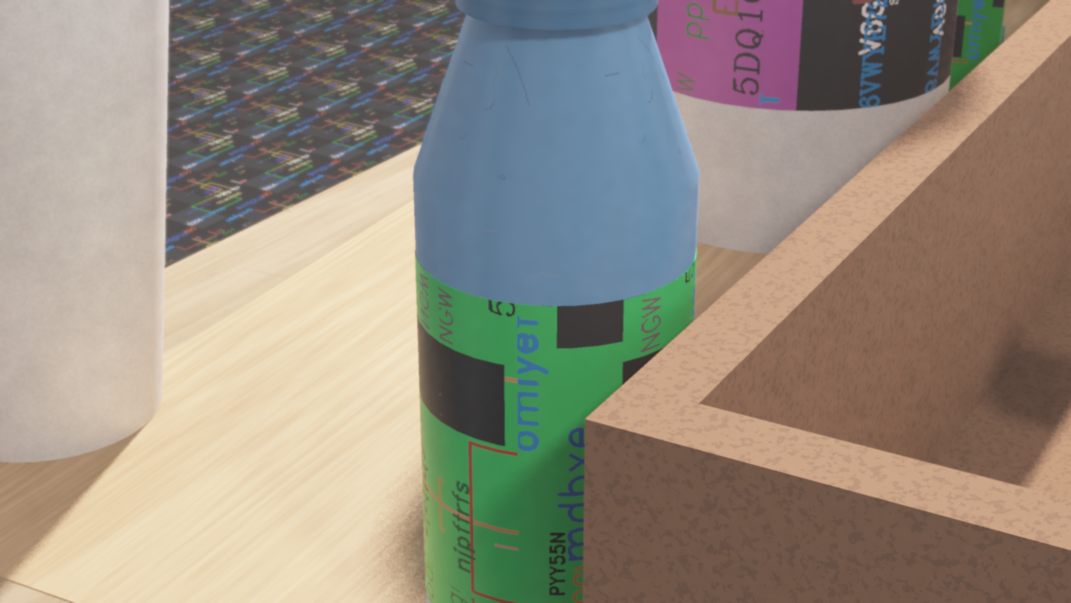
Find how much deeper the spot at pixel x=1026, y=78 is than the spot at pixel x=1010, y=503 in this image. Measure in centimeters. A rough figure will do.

15 centimeters

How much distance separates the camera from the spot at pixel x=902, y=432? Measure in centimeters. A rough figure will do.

34 centimeters

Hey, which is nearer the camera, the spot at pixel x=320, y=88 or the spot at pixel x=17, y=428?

the spot at pixel x=17, y=428

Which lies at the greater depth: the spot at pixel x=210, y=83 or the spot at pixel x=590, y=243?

the spot at pixel x=210, y=83

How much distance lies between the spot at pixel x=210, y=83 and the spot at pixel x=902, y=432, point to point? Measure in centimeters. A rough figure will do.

271 centimeters

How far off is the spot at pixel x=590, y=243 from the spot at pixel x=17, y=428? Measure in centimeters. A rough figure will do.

16 centimeters

